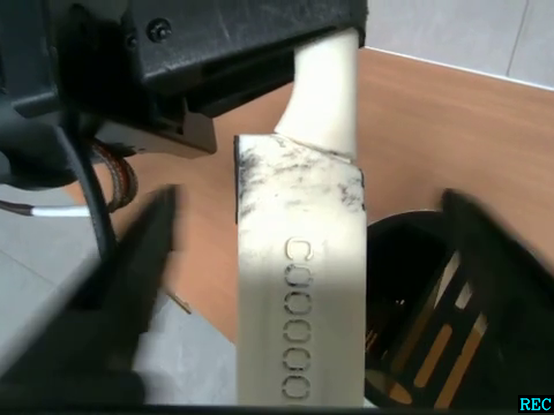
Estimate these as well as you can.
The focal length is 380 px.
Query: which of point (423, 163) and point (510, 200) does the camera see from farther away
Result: point (423, 163)
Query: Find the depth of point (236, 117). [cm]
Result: 68.9
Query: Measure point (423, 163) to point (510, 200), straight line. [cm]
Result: 12.5
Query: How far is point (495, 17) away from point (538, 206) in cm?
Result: 27.2
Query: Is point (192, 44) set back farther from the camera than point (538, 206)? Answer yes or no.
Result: no
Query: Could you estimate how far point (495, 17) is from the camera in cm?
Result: 51.8
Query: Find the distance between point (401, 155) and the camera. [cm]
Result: 56.7
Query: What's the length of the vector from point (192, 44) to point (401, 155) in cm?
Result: 50.0
